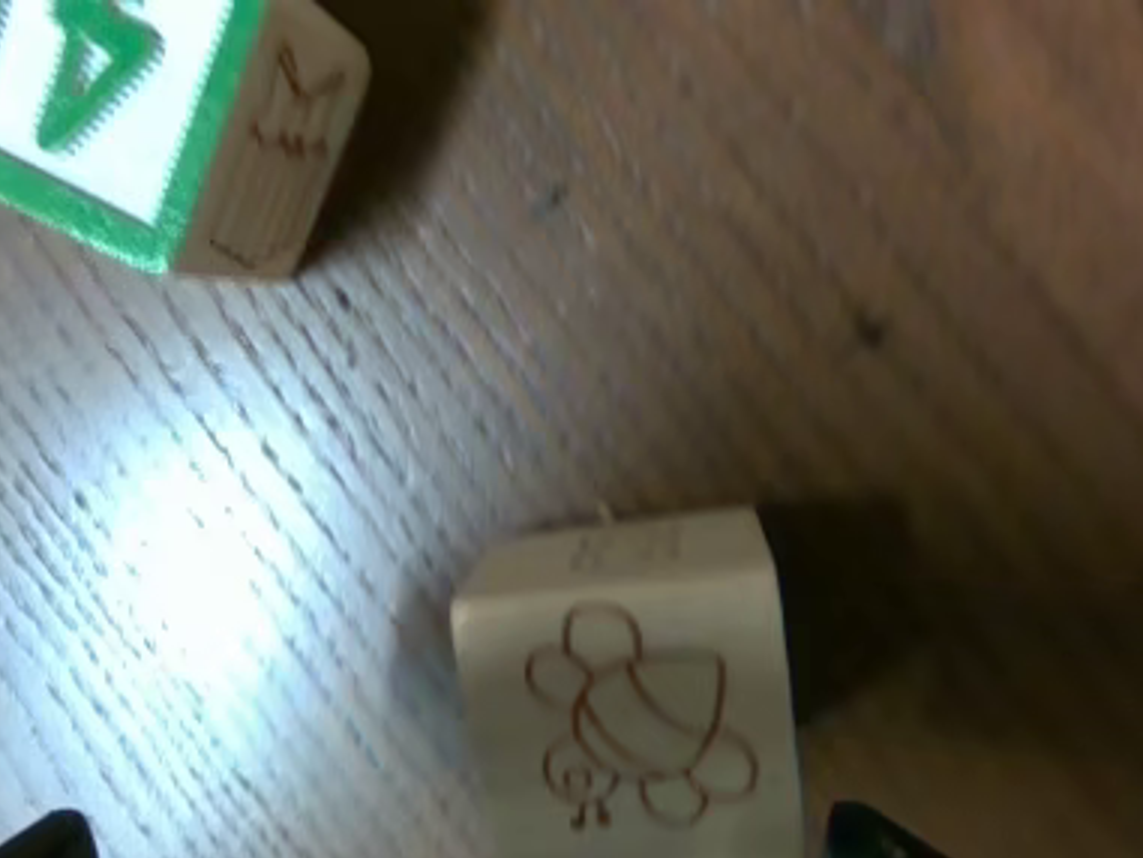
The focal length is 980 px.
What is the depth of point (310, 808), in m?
0.14
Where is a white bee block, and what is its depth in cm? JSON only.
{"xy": [619, 616], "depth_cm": 9.0}
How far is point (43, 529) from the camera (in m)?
0.14
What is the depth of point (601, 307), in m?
0.11
